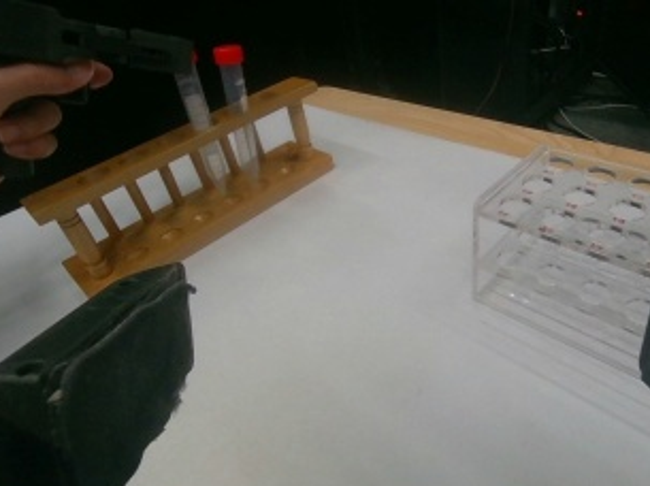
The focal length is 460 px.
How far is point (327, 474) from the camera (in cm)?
22.1
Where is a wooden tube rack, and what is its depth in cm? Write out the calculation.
Pixel: (175, 229)
Opposite edges: (70, 243), (307, 135)
Size in the image = √((307 - 70)² + (243 - 135)²) = 260 px
Real size ≈ 21.5 cm
Depth = focal length · real size / size in the image = 460 · 21.5 / 260 = 38.0 cm
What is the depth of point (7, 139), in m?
0.296
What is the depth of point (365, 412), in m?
0.243
